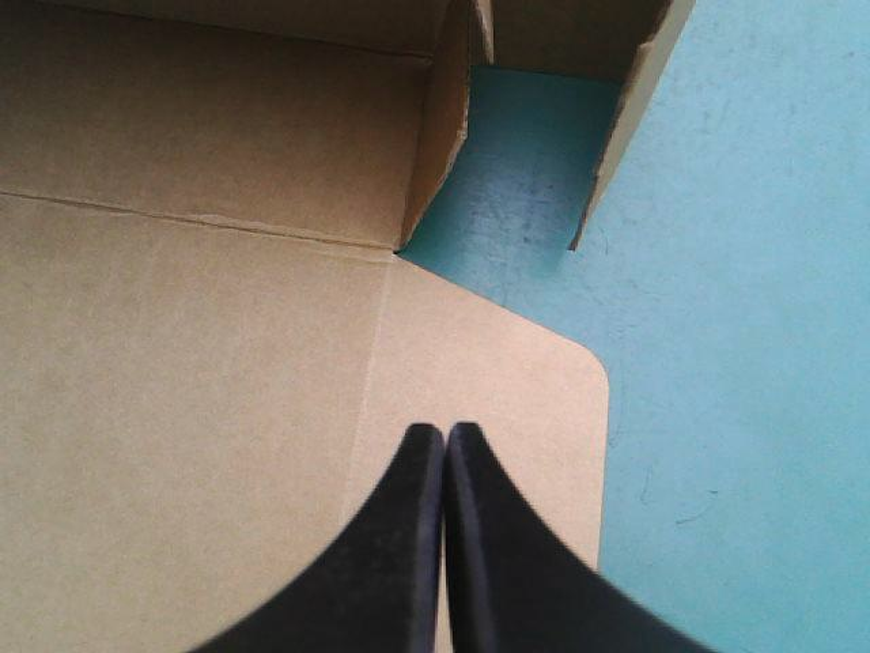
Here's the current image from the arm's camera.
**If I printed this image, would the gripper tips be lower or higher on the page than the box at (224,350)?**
Lower

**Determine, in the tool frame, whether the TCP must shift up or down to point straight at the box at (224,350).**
Down

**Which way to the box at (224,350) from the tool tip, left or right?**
Left

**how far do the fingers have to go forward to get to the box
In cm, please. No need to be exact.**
15cm

